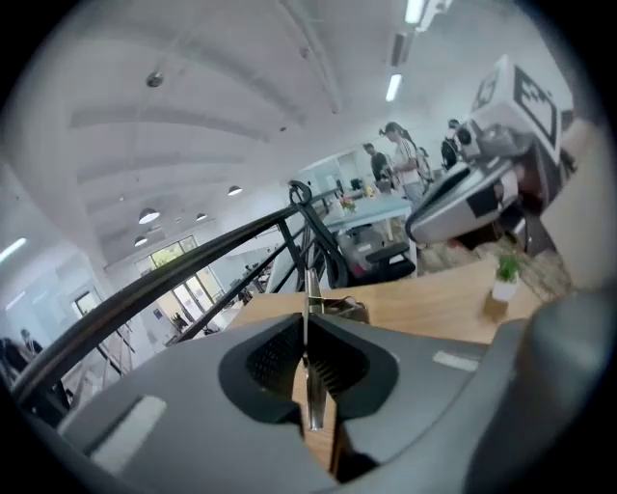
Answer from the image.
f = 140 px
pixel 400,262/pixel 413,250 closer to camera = pixel 400,262
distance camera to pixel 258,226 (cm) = 82.0
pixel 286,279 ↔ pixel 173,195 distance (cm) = 670.3
